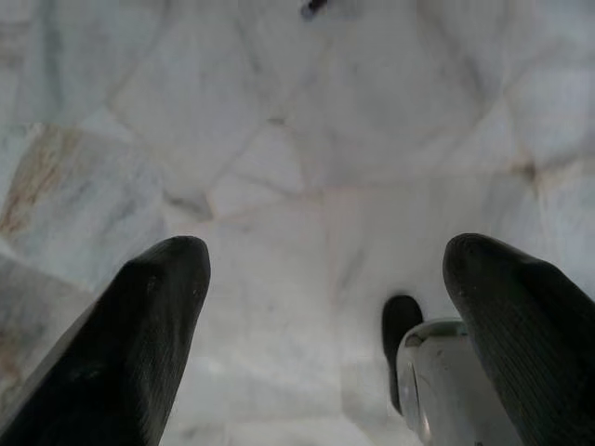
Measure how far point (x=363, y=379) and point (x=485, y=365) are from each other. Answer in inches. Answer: My estimate is 24.6 in.
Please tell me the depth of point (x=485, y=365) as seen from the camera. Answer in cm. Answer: The depth is 8.5 cm.
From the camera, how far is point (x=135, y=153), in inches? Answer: Approximately 31.6 in.
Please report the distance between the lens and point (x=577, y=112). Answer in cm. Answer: I'd estimate 65.3 cm.
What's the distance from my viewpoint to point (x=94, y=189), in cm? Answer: About 81.0 cm from the camera.
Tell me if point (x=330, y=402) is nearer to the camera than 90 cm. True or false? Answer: True
